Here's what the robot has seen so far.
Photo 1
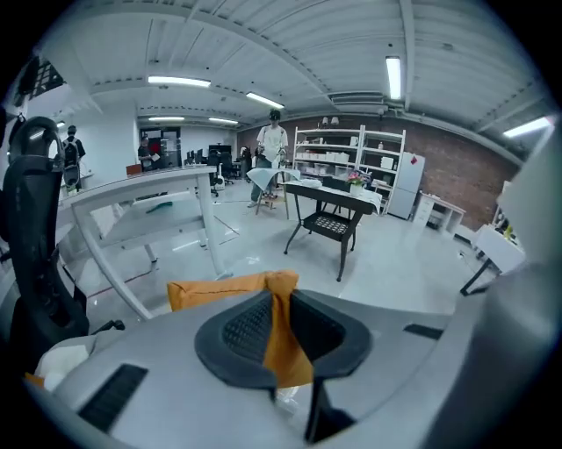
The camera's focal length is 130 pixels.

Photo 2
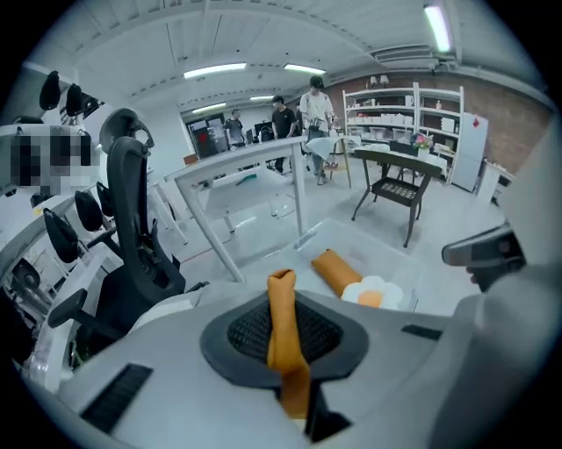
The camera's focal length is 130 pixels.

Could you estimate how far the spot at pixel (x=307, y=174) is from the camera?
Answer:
2.63 meters
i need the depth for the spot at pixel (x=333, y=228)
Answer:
0.82 meters
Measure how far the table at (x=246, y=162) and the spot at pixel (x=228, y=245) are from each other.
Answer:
0.97 meters
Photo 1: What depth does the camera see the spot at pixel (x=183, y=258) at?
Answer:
1.08 meters
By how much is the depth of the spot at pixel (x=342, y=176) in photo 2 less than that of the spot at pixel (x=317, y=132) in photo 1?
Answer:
1.19 meters
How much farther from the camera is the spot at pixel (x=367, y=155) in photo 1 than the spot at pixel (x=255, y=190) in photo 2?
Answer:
2.26 meters
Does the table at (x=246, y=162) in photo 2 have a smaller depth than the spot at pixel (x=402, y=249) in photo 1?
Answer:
yes
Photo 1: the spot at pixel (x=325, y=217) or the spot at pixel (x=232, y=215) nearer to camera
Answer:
the spot at pixel (x=325, y=217)
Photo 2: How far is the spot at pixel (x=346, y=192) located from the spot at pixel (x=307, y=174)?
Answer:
1.14 meters
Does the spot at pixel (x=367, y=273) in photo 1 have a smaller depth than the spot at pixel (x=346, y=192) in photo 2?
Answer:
yes
